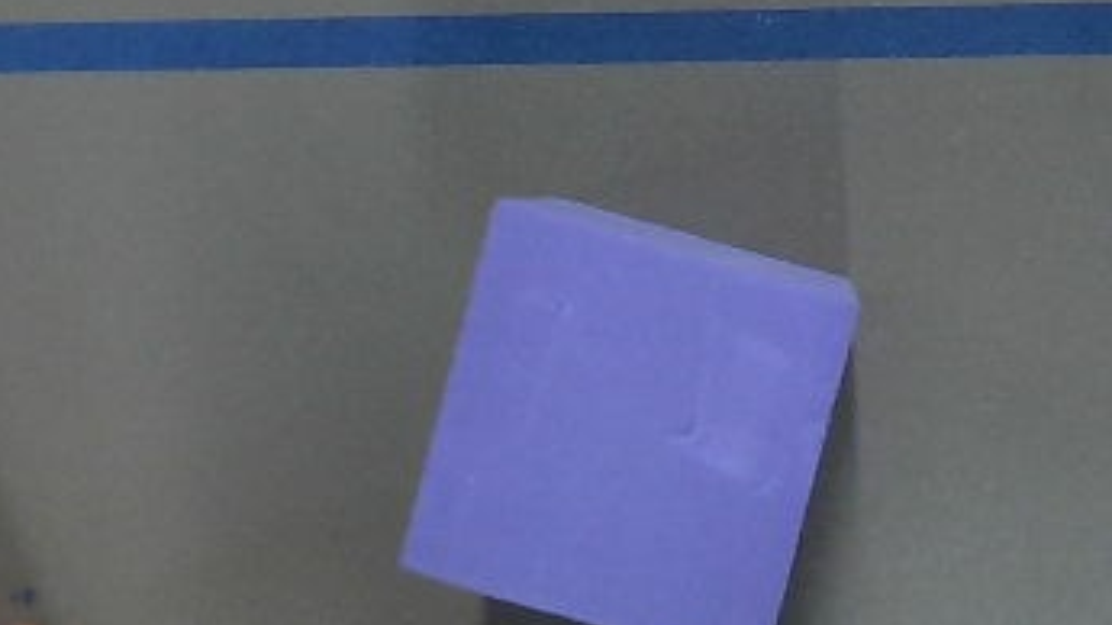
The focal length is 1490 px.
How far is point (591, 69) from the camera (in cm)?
29.5
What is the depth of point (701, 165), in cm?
29.4
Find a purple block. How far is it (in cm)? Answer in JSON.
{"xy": [646, 372], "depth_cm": 23.5}
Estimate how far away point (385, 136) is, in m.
0.297
